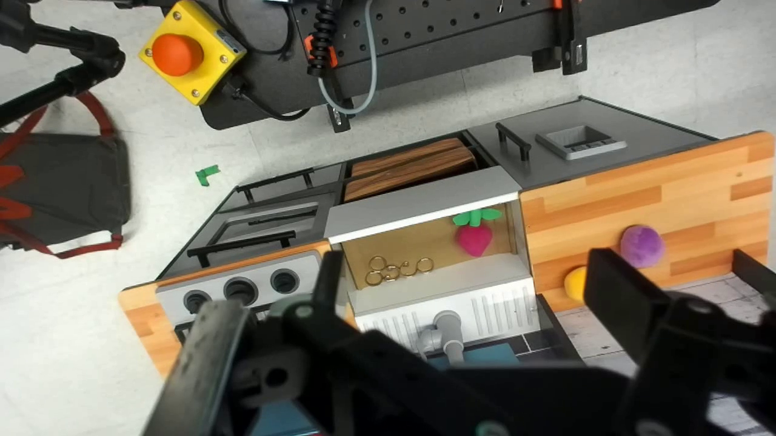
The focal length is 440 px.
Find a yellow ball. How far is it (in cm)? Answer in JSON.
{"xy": [575, 277], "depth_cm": 76.6}
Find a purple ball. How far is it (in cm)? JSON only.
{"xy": [642, 246], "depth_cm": 72.5}
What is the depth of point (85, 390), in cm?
161.8
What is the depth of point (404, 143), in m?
1.27
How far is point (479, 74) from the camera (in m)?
1.20
